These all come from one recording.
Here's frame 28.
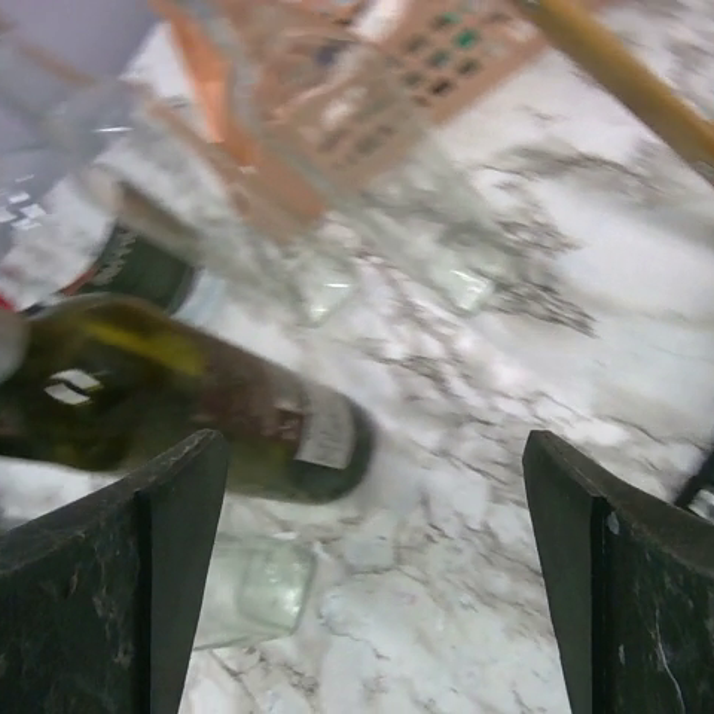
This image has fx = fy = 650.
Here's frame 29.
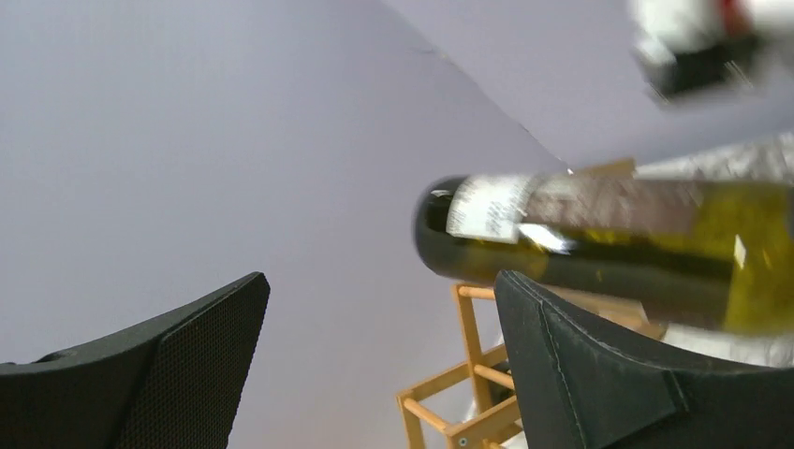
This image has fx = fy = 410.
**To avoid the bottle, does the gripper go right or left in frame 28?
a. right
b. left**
a. right

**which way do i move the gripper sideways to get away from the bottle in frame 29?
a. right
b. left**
b. left

